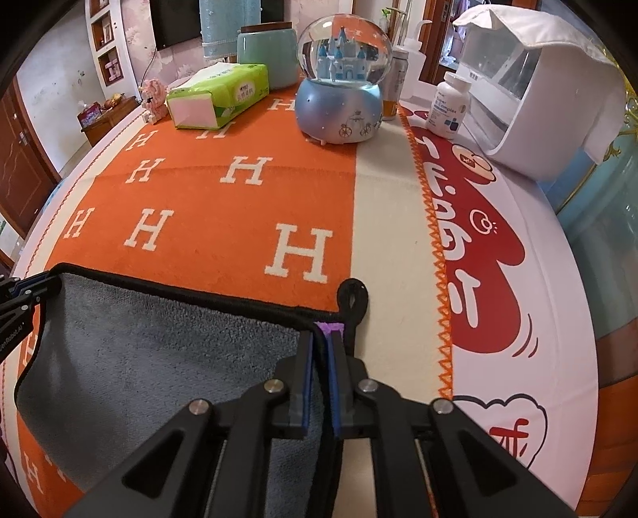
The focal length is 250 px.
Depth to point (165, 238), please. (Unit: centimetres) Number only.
17.7
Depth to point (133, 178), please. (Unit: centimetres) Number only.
21.9
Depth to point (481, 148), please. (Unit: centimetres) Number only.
28.8
